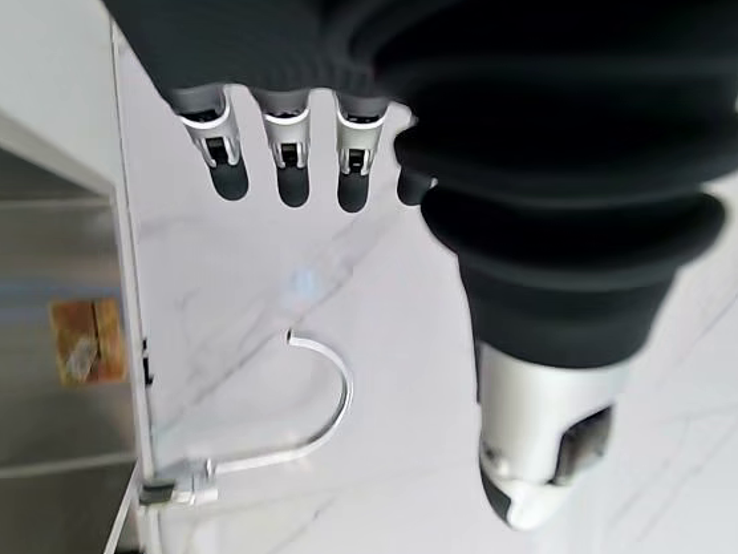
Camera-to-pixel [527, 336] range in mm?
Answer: Roughly 63 mm.
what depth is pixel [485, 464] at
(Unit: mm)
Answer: Roughly 77 mm.
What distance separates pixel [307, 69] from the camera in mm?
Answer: The camera is 78 mm from pixel [307, 69].
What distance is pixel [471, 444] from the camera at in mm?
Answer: 836 mm from the camera.
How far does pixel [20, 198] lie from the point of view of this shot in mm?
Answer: The camera is 454 mm from pixel [20, 198].
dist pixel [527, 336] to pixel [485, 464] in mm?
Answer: I get 30 mm.
